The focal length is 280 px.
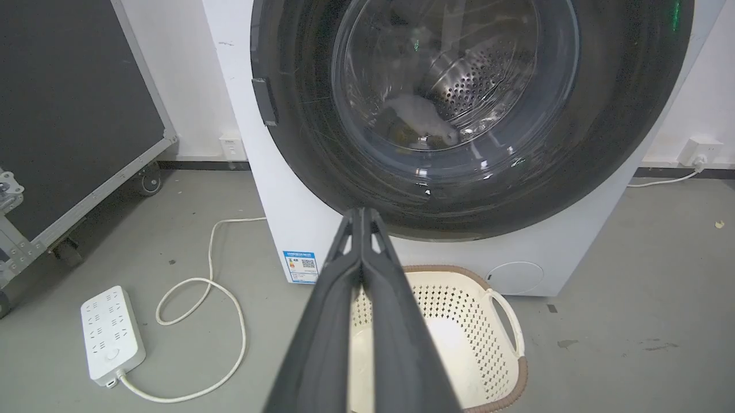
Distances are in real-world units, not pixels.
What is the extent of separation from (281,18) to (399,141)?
0.798 feet

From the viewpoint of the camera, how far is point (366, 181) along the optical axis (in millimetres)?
450

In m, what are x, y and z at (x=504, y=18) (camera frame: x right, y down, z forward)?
(0.174, -0.228, 0.343)

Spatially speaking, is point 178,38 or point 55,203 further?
point 178,38

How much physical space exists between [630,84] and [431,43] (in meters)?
0.241

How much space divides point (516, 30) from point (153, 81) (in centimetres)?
118.3

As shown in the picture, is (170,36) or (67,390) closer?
(67,390)

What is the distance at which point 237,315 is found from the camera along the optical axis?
0.647 meters

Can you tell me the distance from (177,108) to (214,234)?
0.552 m

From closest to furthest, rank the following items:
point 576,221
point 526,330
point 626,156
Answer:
point 626,156 < point 576,221 < point 526,330

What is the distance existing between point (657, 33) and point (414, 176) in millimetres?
330

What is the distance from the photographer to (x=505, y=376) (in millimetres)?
418

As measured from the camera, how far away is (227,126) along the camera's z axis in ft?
3.555

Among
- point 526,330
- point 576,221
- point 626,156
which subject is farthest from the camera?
point 526,330

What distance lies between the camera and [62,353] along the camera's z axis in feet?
1.919

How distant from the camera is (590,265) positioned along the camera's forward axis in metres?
0.710

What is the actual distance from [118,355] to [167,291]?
0.593ft

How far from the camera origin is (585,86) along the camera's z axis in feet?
1.086

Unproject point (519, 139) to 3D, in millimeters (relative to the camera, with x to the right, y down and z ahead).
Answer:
(229, -90, 414)

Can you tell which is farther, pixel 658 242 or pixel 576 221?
pixel 658 242

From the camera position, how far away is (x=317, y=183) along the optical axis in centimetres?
44.3

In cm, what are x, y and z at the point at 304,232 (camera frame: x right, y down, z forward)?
(-12.3, 6.5, 56.0)

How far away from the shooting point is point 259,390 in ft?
1.698
